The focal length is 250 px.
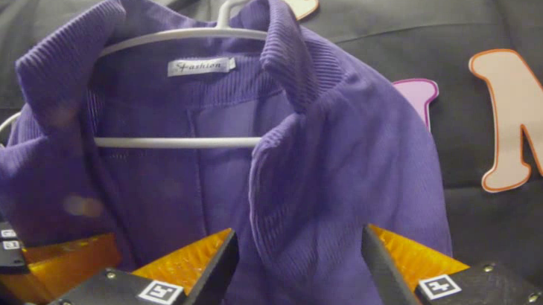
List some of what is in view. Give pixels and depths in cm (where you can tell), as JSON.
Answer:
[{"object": "jacket", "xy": [340, 178], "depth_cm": 15.6}, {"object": "white hanger", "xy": [176, 141]}]

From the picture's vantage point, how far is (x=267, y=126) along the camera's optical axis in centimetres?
16.6

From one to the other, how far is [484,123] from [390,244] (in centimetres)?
37.4

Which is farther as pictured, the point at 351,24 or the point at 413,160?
the point at 351,24

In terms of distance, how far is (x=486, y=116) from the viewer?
28.8 centimetres

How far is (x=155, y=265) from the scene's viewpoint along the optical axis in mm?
95

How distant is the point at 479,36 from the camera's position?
0.895ft

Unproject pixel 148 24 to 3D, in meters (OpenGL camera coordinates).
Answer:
(-0.098, 0.106, -0.140)

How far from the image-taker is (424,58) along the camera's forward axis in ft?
1.160

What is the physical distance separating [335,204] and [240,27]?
0.166 metres

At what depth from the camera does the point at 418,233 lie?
0.470ft

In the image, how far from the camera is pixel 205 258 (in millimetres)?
108

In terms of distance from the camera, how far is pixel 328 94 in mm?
146

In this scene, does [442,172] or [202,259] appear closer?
[202,259]

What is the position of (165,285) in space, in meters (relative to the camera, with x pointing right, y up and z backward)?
(-0.043, -0.059, -0.073)

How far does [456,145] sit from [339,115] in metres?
0.336

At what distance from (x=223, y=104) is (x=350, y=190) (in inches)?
4.49

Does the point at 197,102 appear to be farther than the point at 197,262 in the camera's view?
Yes
